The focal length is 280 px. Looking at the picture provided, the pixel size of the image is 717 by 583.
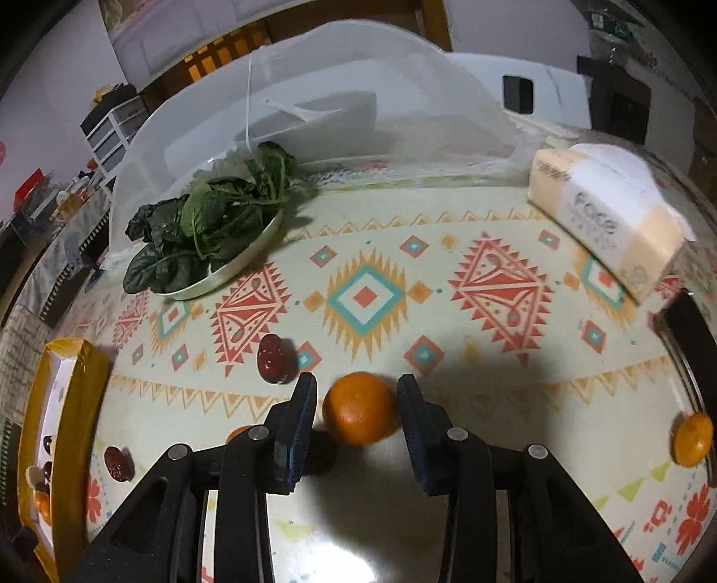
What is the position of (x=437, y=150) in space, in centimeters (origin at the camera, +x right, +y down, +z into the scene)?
(8.2, -15.7, 22.9)

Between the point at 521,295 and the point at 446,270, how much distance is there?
5.5 cm

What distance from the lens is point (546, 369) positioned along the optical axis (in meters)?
0.12

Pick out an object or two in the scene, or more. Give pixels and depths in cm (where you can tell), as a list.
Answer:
- loose orange [360,412]: 10.9 cm
- tissue pack [605,224]

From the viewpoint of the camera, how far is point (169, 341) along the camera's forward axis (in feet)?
0.66

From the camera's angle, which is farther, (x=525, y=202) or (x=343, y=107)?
(x=343, y=107)

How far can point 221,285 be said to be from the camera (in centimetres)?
22.5

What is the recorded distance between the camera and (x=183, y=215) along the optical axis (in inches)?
8.02

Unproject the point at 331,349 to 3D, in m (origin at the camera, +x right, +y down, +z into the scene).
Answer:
(-0.013, 0.024, 0.163)

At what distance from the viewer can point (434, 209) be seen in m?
0.22

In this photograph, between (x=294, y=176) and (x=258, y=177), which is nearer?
(x=258, y=177)

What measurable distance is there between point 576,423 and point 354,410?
4.65 inches

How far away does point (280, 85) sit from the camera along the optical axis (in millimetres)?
255

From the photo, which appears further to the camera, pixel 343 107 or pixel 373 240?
pixel 343 107

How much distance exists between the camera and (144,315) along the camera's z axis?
23.7 centimetres

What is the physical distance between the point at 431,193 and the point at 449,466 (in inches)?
9.17

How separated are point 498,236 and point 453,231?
0.120ft

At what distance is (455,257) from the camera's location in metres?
0.18
